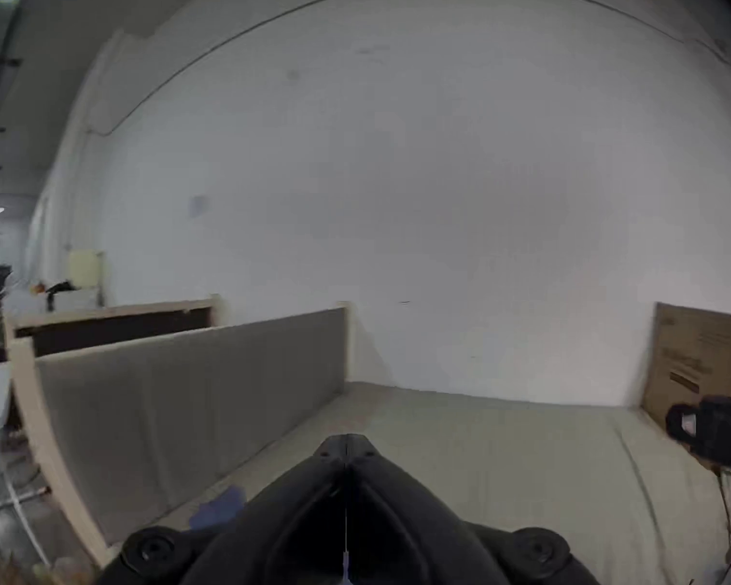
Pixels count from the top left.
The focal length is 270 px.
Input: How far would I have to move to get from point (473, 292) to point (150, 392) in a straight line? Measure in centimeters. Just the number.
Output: 112.7
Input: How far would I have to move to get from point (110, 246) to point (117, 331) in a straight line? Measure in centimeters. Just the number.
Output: 227.1
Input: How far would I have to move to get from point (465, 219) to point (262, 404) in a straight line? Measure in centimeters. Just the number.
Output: 103.3
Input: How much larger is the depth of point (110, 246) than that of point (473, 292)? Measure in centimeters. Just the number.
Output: 107.2
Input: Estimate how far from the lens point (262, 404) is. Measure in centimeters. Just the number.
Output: 64.2
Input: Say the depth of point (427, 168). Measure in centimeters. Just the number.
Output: 115.3
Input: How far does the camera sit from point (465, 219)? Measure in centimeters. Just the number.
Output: 110.7
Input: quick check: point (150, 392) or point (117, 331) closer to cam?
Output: point (150, 392)
